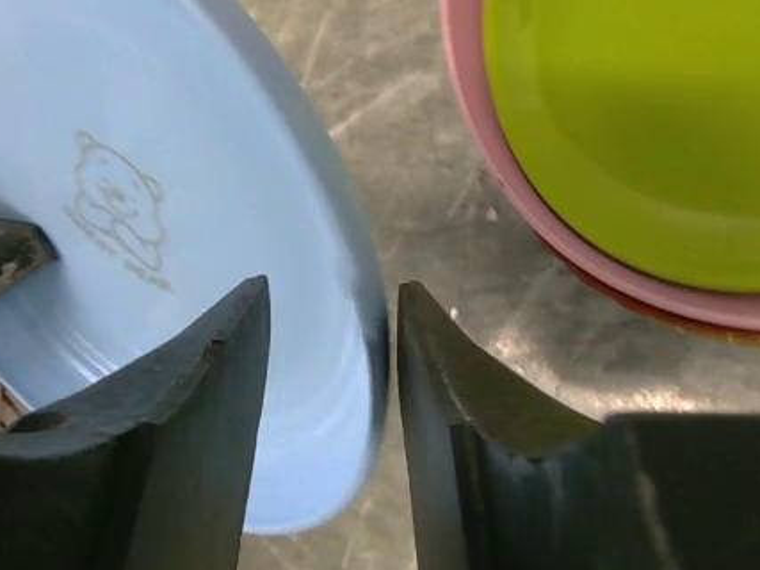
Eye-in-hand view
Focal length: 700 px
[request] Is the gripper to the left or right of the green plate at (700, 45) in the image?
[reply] left
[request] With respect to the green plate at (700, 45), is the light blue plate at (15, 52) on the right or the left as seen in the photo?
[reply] left
